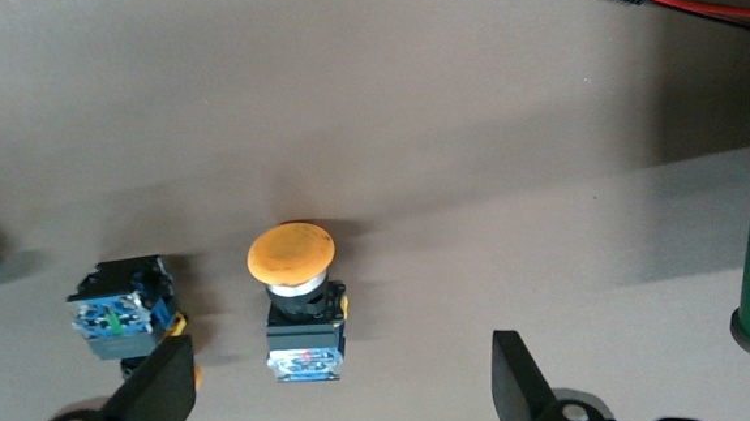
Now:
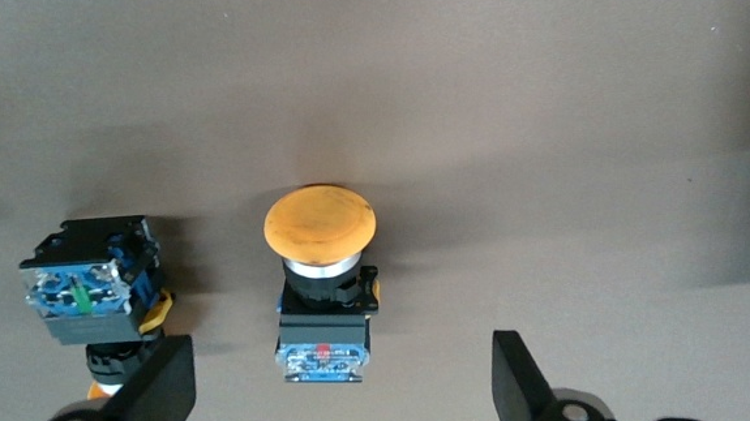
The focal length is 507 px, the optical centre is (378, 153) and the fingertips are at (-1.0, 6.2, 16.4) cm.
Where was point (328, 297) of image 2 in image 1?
[301, 311]
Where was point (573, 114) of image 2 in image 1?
[486, 152]
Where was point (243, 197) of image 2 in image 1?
[234, 236]
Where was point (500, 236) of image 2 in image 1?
[445, 254]
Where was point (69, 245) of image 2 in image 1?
[103, 282]
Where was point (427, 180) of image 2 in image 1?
[377, 213]
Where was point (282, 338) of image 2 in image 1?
[270, 346]
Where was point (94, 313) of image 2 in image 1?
[124, 334]
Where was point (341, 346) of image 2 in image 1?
[319, 350]
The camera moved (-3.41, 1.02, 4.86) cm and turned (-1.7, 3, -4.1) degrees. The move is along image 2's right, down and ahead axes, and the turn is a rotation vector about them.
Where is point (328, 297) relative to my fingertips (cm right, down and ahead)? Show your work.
Match in image 1: (301, 311)
Lens distortion: small
With the camera's turn undone = (301, 311) rotated by (1.7, -3, 4.1) degrees = (264, 289)
Shift in x = 264 − 328 = -64 px
Pixels from centre = 264 − 378 = -114 px
Depth = (focal length × move right − pixels from centre × move ahead) / shift = (507 × (-3.41) − (-114) × 4.86) / (-64) = (-1728.87 − (-554.04)) / (-64) = -1174.83 / (-64) = 18.4 cm
Right of the camera = (x − centre x) × depth / focal length = (328 − 378) × 18.4 / 507 = -1.8 cm
Down from the camera = (y − centre y) × depth / focal length = (297 − 153) × 18.4 / 507 = 5.2 cm
From the fingertips = (right, down, depth) − fingertips = (-1.8, 5.2, 18.4) − (-1.0, 6.2, 16.4) = (-0.8, -1.0, 2.0) cm
Between the fingers? no
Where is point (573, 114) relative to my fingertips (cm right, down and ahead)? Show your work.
Match in image 1: (486, 152)
Lens distortion: small
With the camera's turn undone = (486, 152) rotated by (1.7, -3, 4.1) degrees = (459, 144)
Shift in x = 459 − 573 = -114 px
Pixels from centre = 459 − 378 = 81 px
Depth = (focal length × move right − pixels from centre × move ahead) / shift = (507 × (-3.41) − 81 × 4.86) / (-114) = (-1728.87 − 393.66) / (-114) = -2122.53 / (-114) = 18.6 cm
Right of the camera = (x − centre x) × depth / focal length = (573 − 378) × 18.6 / 507 = 7.2 cm
Down from the camera = (y − centre y) × depth / focal length = (114 − 153) × 18.6 / 507 = -1.4 cm
From the fingertips = (right, down, depth) − fingertips = (7.2, -1.4, 18.6) − (-1.0, 6.2, 16.4) = (8.2, -7.6, 2.2) cm
Between the fingers? no
